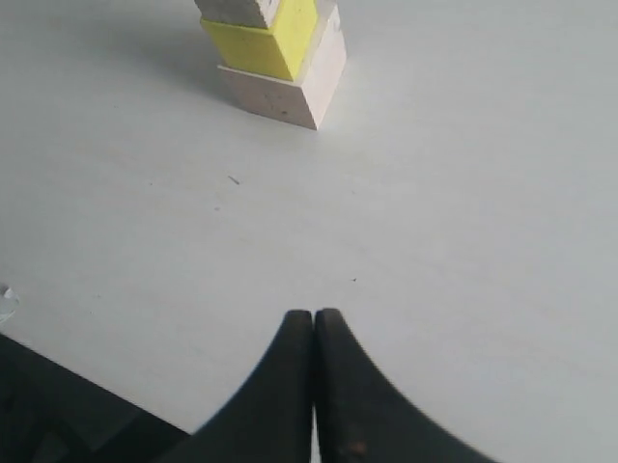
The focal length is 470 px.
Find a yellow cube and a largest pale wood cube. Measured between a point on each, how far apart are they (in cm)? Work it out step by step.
Yellow cube: pixel (271, 52), depth ≈ 35.1 cm
Largest pale wood cube: pixel (299, 101), depth ≈ 40.6 cm
Gap across the image ≈ 3.0 cm
Depth gap = 40.6 - 35.1 = 5.5 cm
Distance = √(gap across the image² + depth gap²) = √(3.0² + 5.5²) = 6.3 cm
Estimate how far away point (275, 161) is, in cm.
45.2
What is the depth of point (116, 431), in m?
0.422
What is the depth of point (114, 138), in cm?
50.0
